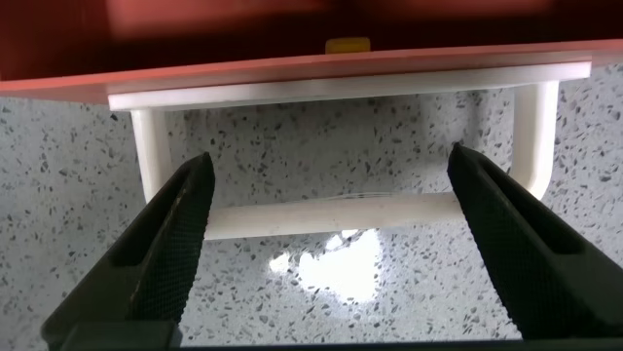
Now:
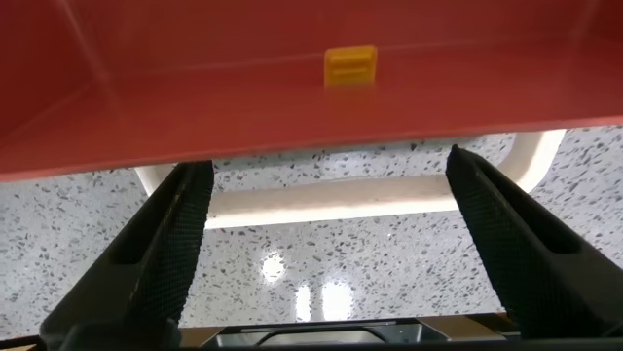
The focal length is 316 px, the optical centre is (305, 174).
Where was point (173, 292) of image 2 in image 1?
on the gripper
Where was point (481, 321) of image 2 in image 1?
out of view
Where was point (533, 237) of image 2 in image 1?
on the gripper
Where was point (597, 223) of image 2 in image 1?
out of view
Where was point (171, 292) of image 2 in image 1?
on the gripper
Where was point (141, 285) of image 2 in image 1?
on the gripper
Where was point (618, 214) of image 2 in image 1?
out of view
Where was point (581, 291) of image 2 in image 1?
on the gripper
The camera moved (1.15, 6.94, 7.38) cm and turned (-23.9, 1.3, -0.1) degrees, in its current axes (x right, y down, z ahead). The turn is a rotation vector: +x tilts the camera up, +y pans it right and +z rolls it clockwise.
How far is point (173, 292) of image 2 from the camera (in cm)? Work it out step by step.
Same point in image 1: it moves with the camera, so can't triangulate
Depth by eye ≈ 8.2 cm
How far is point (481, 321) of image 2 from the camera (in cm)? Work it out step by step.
Same point in image 1: out of view, so can't triangulate
Depth by eye ≈ 31.3 cm
